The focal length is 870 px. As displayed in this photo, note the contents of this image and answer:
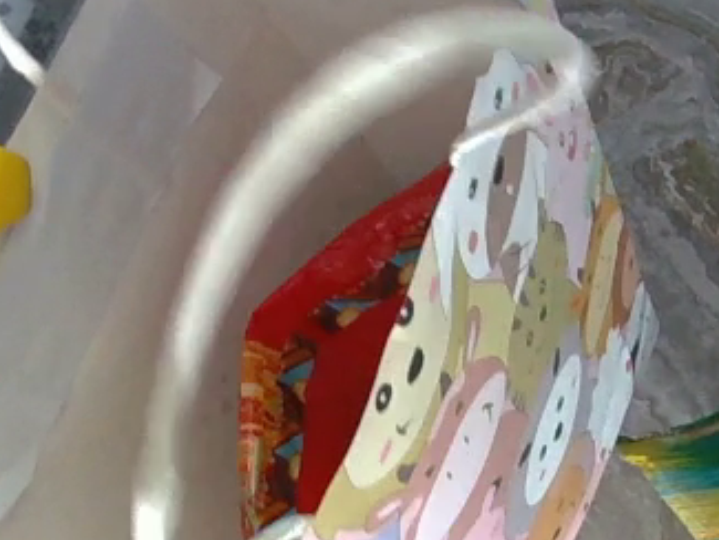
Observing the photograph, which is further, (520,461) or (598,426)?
(598,426)

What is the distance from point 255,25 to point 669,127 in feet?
0.843

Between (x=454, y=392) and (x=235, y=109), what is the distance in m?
0.135

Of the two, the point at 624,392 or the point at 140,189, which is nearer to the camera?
the point at 140,189

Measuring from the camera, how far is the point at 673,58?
0.466 m

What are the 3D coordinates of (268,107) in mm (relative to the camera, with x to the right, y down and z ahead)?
(-30, -53, 296)

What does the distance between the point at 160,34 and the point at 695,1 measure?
329 mm

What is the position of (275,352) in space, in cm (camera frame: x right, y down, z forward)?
(-2.7, 2.7, 27.5)

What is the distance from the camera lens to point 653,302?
42.0 cm

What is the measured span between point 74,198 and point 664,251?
0.294 meters

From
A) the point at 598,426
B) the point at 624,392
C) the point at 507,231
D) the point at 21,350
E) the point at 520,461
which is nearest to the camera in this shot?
the point at 507,231

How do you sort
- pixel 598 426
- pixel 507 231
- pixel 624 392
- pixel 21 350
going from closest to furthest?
pixel 507 231 → pixel 21 350 → pixel 598 426 → pixel 624 392

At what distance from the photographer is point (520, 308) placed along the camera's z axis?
22.1 centimetres

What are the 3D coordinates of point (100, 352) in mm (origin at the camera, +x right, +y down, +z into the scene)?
(-78, 25, 261)

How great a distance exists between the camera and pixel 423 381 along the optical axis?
178 mm

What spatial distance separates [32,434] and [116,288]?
5.0 cm

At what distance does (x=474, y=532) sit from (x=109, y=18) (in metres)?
0.175

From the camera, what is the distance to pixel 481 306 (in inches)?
7.67

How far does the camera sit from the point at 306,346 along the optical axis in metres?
0.271

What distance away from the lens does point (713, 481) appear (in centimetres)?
33.6

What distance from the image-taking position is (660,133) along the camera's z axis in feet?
1.484

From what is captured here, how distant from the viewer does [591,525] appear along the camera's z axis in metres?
0.390
